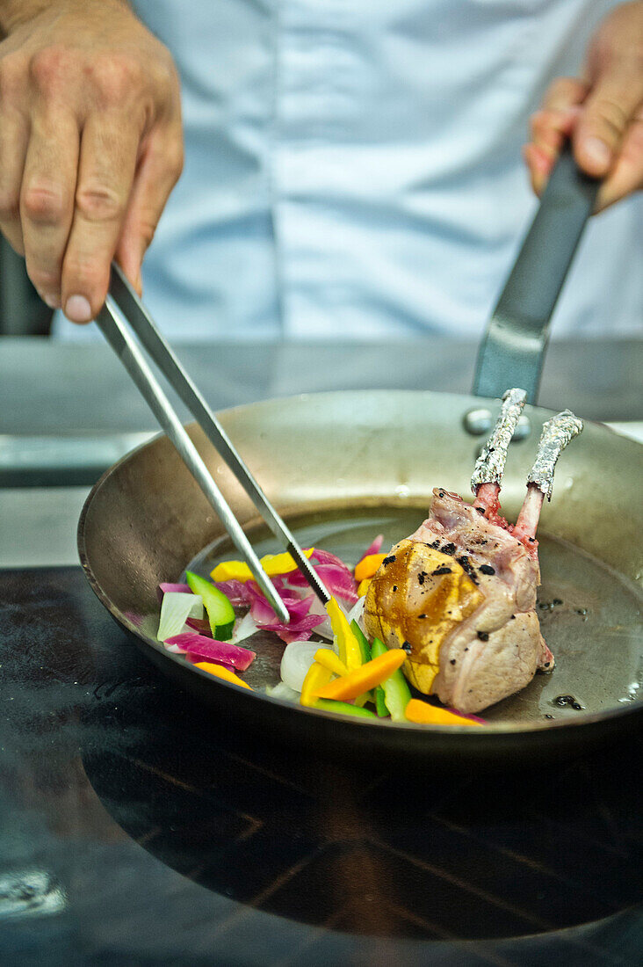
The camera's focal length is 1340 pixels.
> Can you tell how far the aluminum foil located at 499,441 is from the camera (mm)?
Somewhere near 618 mm.
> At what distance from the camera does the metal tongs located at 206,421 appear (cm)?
Roughly 63.6 cm from the viewpoint.
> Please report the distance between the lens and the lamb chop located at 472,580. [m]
The lamb chop located at 472,580 sits about 0.572 m away.
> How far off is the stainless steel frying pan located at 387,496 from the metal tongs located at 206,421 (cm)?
It comes to 13.3 cm.
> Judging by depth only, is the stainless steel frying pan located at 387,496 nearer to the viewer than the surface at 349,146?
Yep.
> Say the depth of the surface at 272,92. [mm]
It's 873 mm away.
